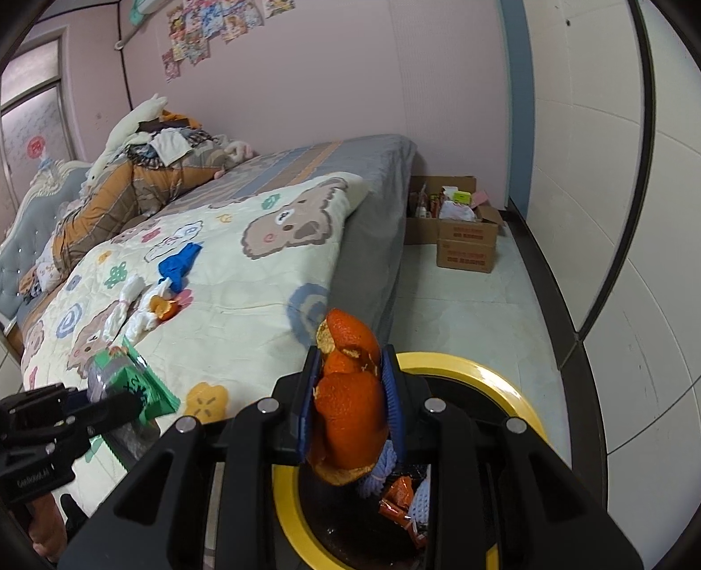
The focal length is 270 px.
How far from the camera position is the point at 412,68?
113.7 centimetres

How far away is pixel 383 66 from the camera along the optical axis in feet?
3.827

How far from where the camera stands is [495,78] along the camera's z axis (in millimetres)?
1025

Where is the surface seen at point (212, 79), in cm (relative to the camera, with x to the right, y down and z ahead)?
(-99.7, -146.8, 136.1)

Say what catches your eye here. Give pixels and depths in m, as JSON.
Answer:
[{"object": "bin", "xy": [503, 384], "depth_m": 0.252}, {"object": "orange wrapper", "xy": [399, 498], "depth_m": 0.316}]

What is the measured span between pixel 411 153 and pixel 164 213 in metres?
1.315

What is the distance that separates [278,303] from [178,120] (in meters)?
1.788

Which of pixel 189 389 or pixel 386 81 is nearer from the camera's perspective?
pixel 189 389

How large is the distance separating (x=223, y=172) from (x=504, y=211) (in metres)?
1.783

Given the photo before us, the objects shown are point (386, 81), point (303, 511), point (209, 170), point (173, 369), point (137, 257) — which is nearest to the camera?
point (303, 511)

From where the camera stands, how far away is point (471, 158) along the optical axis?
1.396 metres

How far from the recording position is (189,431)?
0.061m

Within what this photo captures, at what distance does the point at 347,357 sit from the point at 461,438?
5.7 centimetres

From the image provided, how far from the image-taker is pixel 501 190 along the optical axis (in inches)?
57.57

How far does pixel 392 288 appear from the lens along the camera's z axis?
0.791m

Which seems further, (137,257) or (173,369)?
(137,257)

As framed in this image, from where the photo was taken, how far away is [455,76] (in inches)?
43.32

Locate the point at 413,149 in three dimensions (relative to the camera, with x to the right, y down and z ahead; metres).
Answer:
(0.337, -0.728, 1.313)
